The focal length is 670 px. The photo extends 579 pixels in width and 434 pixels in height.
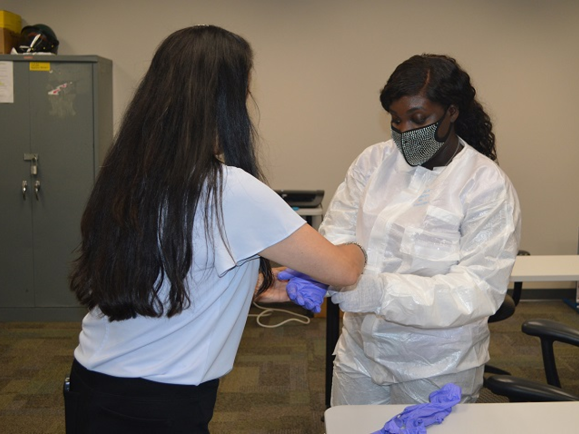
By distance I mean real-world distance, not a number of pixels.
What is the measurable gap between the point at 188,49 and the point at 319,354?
281 cm

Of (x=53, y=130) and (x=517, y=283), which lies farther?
(x=53, y=130)

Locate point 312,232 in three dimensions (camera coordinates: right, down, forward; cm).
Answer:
(4, 3, 120)

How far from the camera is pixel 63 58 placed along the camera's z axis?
4.10 metres

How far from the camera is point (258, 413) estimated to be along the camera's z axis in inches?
118

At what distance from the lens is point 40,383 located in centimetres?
331

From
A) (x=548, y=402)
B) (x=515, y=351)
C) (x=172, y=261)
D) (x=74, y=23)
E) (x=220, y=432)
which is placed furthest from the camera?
(x=74, y=23)

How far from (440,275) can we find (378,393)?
1.45 ft

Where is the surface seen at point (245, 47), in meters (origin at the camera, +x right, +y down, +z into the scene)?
(-0.08, -0.31, 1.21)

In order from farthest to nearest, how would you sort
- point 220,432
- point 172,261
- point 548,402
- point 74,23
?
1. point 74,23
2. point 220,432
3. point 548,402
4. point 172,261

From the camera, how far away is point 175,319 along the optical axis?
118 cm

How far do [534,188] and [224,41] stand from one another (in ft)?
13.3

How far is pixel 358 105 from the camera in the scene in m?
4.69

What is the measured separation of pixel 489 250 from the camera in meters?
1.59

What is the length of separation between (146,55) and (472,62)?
88.8 inches

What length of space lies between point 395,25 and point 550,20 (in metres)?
1.07

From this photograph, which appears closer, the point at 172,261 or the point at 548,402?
the point at 172,261

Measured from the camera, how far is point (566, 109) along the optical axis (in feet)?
15.3

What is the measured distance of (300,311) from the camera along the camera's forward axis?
15.0 feet

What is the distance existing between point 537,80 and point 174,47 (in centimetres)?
403

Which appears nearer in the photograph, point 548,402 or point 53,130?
point 548,402

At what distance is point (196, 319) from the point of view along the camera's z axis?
119 centimetres

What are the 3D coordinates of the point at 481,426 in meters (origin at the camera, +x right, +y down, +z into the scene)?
(0.41, 0.44, 1.41)
